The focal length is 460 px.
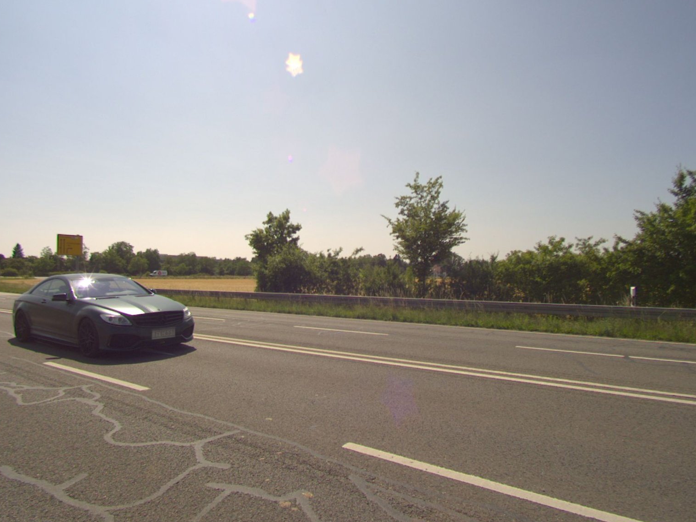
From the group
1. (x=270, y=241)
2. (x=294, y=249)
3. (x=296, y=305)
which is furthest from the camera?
(x=270, y=241)

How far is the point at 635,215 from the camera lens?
1787 centimetres

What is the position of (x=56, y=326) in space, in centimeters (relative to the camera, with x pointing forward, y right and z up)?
(823, -548, -120)

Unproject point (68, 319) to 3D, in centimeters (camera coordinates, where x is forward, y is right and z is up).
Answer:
(798, -508, -104)

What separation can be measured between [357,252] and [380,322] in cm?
980

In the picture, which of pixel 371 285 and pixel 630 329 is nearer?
pixel 630 329

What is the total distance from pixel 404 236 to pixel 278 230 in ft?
28.3

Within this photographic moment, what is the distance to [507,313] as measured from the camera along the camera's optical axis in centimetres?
1437

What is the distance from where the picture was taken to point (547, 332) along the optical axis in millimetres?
13177

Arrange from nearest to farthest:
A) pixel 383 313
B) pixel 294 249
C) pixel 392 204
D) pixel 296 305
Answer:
pixel 383 313 → pixel 296 305 → pixel 392 204 → pixel 294 249

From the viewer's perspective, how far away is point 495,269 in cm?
2060

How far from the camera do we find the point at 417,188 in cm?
2202

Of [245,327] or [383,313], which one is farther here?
[383,313]

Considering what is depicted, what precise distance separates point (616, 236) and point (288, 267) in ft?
48.0

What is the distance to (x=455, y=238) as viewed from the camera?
21.6 m

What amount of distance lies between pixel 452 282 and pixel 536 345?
11594 mm

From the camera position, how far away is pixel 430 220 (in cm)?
2290

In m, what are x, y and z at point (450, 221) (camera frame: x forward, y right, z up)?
(21.89, 4.76, 1.83)

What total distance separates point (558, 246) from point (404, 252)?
6770 mm

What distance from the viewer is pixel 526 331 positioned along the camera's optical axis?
1349 centimetres

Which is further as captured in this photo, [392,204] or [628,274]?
[392,204]

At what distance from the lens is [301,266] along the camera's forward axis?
78.7 feet

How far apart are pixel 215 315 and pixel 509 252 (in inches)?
489
